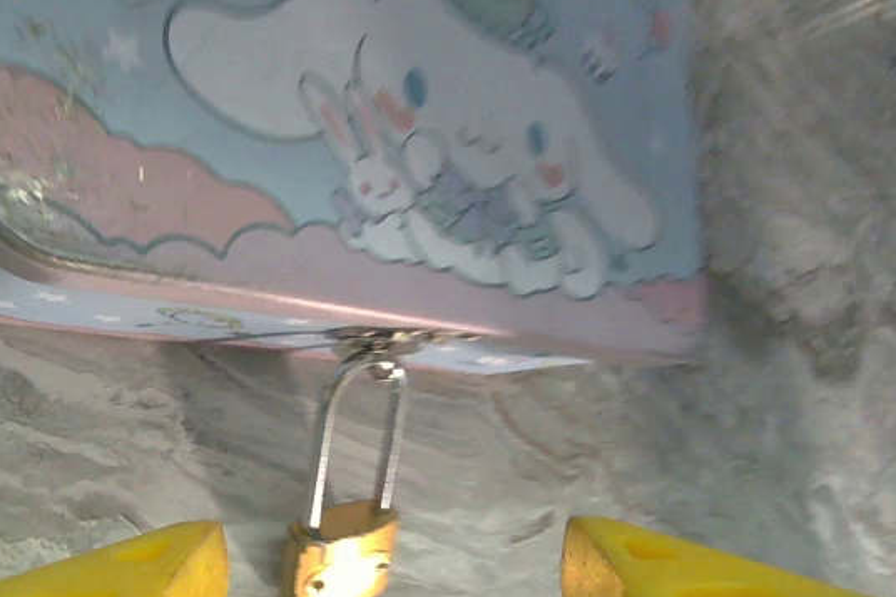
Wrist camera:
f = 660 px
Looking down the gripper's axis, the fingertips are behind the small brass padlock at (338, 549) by 51mm.
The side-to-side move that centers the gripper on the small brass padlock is 13mm left.
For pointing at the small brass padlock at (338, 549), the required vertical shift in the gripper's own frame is down.
